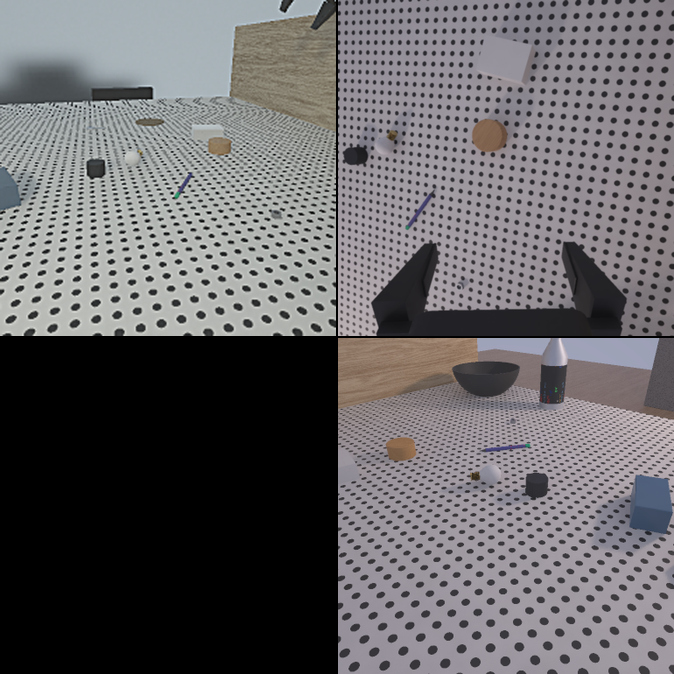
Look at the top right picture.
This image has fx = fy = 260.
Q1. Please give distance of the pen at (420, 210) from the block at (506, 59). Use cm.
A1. 29.8

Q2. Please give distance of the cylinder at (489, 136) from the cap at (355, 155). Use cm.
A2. 26.8

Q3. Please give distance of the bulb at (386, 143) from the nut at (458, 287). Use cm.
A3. 28.8

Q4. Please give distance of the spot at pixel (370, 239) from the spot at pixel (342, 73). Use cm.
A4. 33.0

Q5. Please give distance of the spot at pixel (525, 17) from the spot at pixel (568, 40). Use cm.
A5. 7.5

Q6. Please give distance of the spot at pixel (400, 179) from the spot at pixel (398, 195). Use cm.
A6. 3.3

